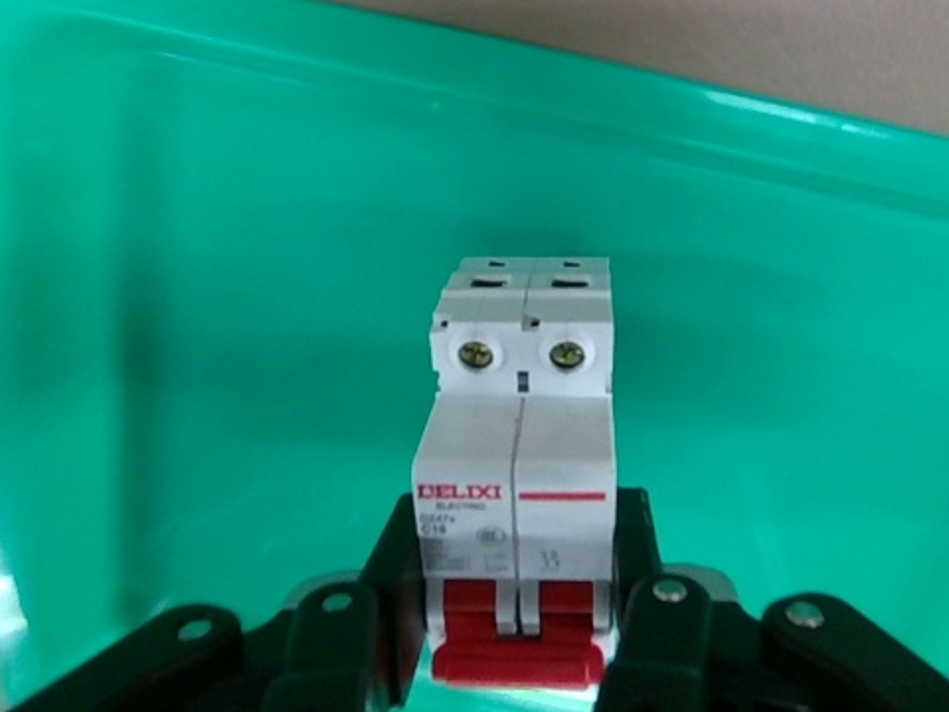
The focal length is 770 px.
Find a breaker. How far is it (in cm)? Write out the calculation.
Pixel: (517, 451)
Opposite edges: (414, 472), (615, 472)
Span in the image = 615 - 414 = 201 px
Physical span ≈ 3.6 cm
Distance from the camera = focal length · physical span / span in the image = 770 · 3.6 / 201 = 13.8 cm
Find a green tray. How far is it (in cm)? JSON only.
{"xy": [908, 366], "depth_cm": 22.2}
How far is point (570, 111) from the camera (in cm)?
18.2
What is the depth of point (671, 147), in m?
0.204
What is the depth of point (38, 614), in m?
0.250
